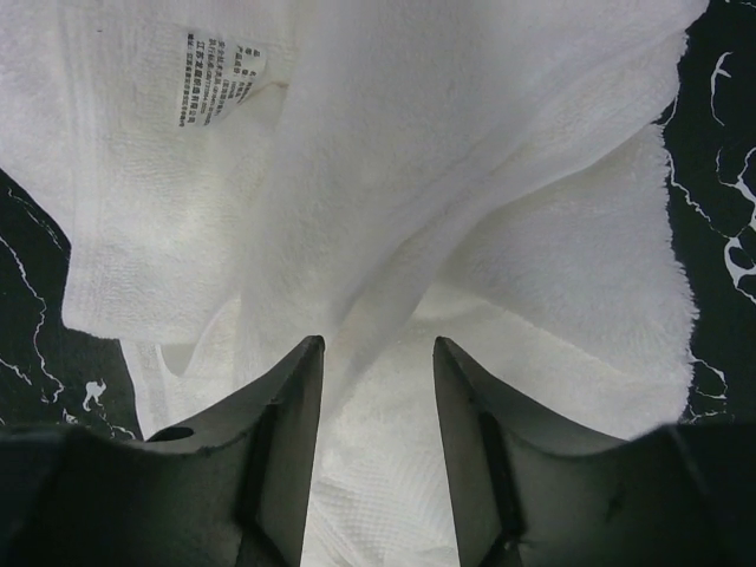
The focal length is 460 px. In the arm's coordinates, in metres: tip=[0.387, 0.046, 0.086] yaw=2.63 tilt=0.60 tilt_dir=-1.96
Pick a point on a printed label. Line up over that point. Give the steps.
Printed label: pixel (225, 67)
Where the gripper would land: (382, 328)
Gap right in the picture ≈ -0.048 m
Gap up in the picture ≈ 0.087 m
Picture right, in the arm's axes = (cos(yaw), sin(yaw)) = (cos(2.63), sin(2.63)) = (-0.872, 0.490)
Picture up, in the arm's axes = (-sin(yaw), cos(yaw)) = (-0.490, -0.872)
Move = gap right · picture right + gap up · picture up = -0.048 · (-0.872, 0.490) + 0.087 · (-0.490, -0.872) = (-0.001, -0.099) m
Target = tip + move = (0.387, 0.046) + (-0.001, -0.099) = (0.386, -0.053) m
Distance to move = √((-0.001)² + (-0.099)²) = 0.099 m
Lined up before the move (within 0.02 m)? 0.099 ≥ 0.02, so no
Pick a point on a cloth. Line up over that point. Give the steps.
Cloth: pixel (427, 171)
Where the gripper would land: (382, 328)
Gap right in the picture ≈ 0.015 m
Gap up in the picture ≈ 0.055 m
Picture right, in the arm's axes = (cos(yaw), sin(yaw)) = (cos(2.63), sin(2.63)) = (-0.872, 0.490)
Picture up, in the arm's axes = (-sin(yaw), cos(yaw)) = (-0.490, -0.872)
Move = gap right · picture right + gap up · picture up = 0.015 · (-0.872, 0.490) + 0.055 · (-0.490, -0.872) = (-0.040, -0.041) m
Target = tip + move = (0.387, 0.046) + (-0.040, -0.041) = (0.347, 0.005) m
Distance to move = √((-0.040)² + (-0.041)²) = 0.057 m
Lined up before the move (within 0.02 m)? 0.057 ≥ 0.02, so no
